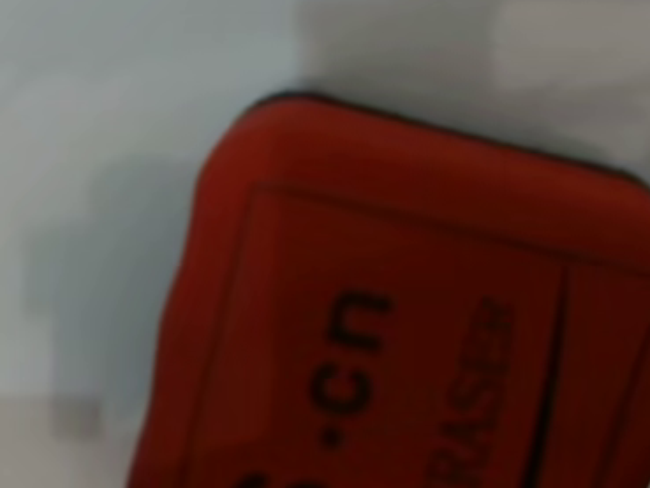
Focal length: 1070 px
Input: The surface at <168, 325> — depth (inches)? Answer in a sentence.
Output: The distance between the lens and the surface at <168, 325> is 5.0 inches.
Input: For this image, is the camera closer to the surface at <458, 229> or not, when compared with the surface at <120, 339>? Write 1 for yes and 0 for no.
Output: 1
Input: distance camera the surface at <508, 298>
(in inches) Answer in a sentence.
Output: The scene depth at the surface at <508, 298> is 4.8 inches.
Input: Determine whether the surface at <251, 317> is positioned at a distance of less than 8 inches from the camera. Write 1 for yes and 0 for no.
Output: 1
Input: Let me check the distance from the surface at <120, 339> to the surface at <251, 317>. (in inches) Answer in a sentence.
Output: The actual distance between the surface at <120, 339> and the surface at <251, 317> is close to 1.3 inches.
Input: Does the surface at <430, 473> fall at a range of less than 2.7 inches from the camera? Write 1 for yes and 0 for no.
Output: 0
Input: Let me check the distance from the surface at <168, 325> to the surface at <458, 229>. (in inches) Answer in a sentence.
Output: A straight line from the surface at <168, 325> to the surface at <458, 229> would be 1.4 inches long.
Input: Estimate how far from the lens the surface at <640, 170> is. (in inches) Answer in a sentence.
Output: The surface at <640, 170> sits 5.5 inches from the camera.
